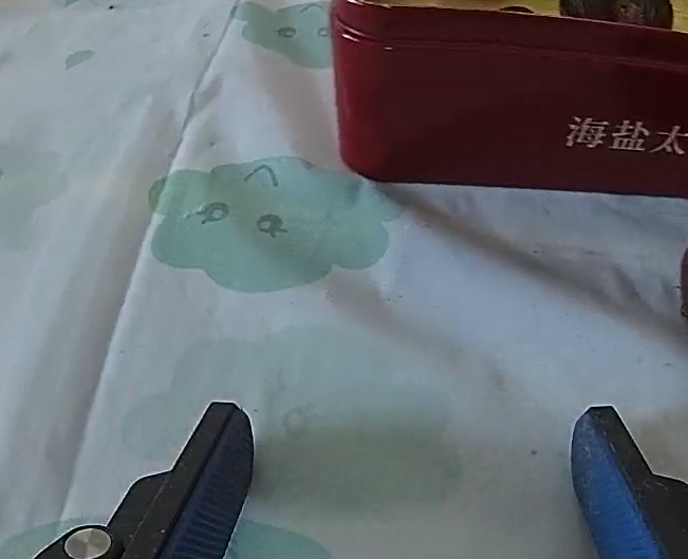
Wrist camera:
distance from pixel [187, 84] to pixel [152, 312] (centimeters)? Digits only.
8.9
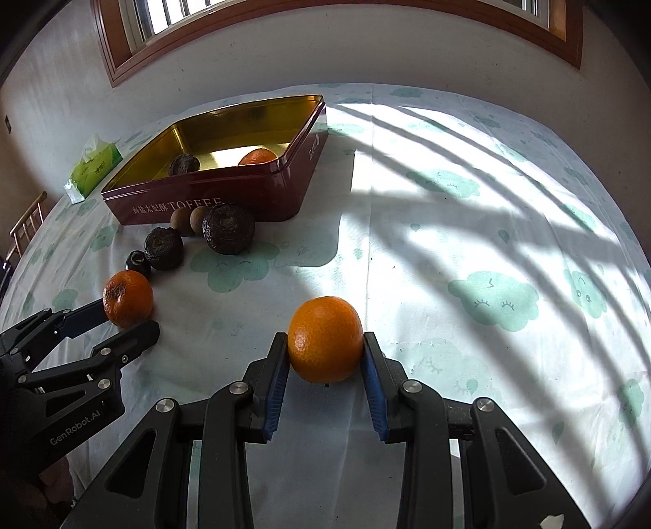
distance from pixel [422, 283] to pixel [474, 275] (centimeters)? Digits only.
3.9
